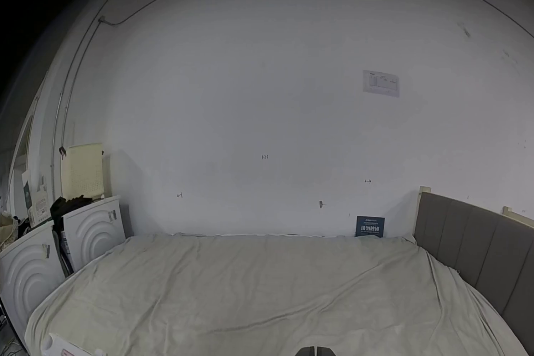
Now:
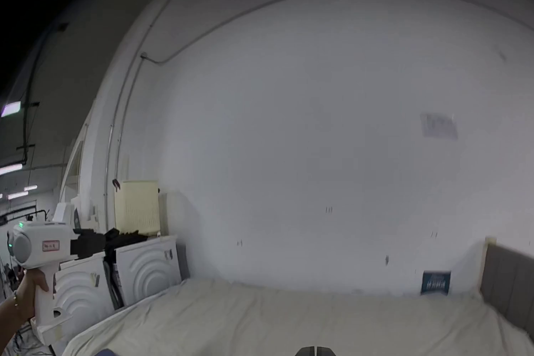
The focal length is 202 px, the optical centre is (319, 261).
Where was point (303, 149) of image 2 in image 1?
[244, 99]
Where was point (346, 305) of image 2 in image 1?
[279, 245]
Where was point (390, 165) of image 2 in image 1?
[327, 115]
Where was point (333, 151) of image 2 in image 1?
[272, 101]
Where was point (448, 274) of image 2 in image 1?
[382, 219]
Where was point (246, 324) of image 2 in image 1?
[183, 266]
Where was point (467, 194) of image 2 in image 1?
[404, 146]
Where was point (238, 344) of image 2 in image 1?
[175, 282]
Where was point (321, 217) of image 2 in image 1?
[257, 164]
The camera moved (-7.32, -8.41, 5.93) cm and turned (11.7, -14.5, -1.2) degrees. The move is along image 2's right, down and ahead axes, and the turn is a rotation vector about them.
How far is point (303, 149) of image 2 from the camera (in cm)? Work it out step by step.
In image 1: (244, 99)
Lens distortion: too large to triangulate
Depth ≈ 108.5 cm
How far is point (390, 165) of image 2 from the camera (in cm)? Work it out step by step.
In image 1: (327, 115)
Lens distortion: too large to triangulate
Depth ≈ 98.7 cm
